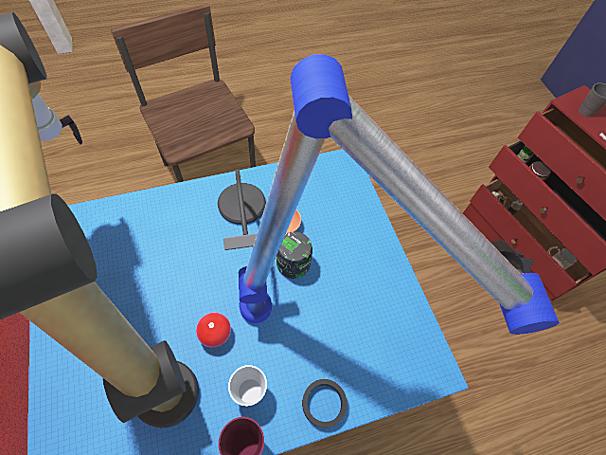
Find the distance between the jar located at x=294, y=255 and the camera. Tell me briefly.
Its depth is about 96.8 centimetres.
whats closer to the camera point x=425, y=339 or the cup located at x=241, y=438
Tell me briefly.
The nearer one is the cup located at x=241, y=438.
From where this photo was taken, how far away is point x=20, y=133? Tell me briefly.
It's 50.0 centimetres away.
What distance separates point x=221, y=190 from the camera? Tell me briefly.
Roughly 117.3 centimetres.
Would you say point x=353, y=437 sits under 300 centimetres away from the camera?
yes
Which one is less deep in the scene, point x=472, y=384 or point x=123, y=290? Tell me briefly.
Point x=123, y=290, by the look of it.
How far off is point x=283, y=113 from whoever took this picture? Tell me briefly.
Looks like 262.0 centimetres.
